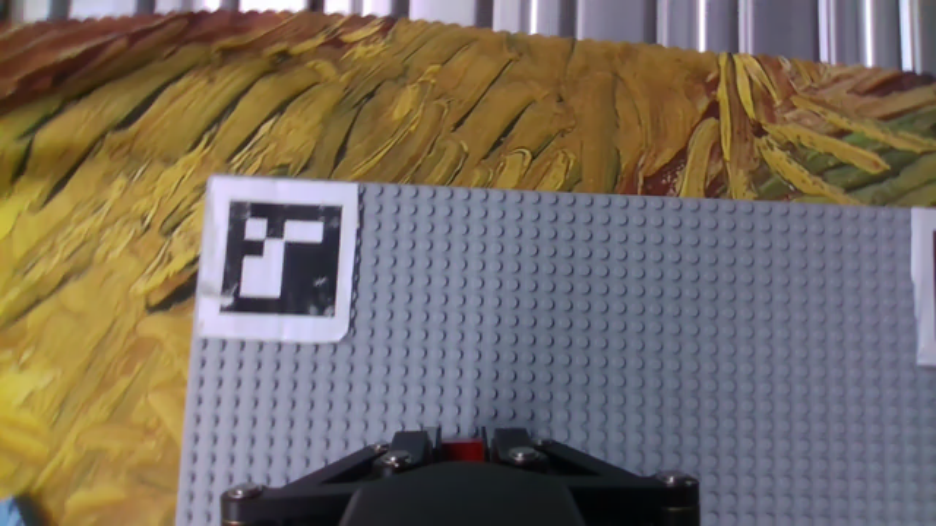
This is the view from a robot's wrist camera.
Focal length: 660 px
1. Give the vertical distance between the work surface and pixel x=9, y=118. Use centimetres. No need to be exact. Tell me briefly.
Its height is 2 centimetres.
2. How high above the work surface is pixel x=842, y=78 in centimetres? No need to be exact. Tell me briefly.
It's 0 centimetres up.
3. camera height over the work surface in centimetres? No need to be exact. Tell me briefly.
It's 29 centimetres up.
